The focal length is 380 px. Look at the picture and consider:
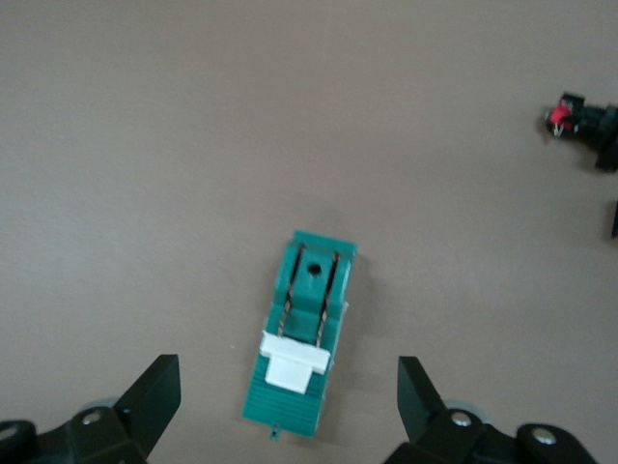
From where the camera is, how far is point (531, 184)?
286mm

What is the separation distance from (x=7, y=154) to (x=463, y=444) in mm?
382

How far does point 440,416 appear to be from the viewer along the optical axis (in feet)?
0.36

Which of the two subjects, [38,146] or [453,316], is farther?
[38,146]

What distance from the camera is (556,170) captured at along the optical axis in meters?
0.29

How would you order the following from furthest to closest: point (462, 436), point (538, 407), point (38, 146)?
1. point (38, 146)
2. point (538, 407)
3. point (462, 436)

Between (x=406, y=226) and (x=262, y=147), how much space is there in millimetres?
130

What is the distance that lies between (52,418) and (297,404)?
16.8cm

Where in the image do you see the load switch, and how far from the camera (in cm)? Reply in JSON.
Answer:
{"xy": [304, 349], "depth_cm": 21.0}

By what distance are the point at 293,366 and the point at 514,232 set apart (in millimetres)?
189

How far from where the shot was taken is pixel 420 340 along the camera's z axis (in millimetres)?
254

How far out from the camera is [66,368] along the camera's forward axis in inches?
10.05

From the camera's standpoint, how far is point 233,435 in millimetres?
240

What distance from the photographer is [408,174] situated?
292 millimetres

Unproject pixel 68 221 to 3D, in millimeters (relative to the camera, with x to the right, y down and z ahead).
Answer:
(-190, -11, 289)

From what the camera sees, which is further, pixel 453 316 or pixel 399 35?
pixel 399 35

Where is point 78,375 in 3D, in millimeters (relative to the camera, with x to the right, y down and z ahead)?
(-160, 95, 254)

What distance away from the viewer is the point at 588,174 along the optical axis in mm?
287
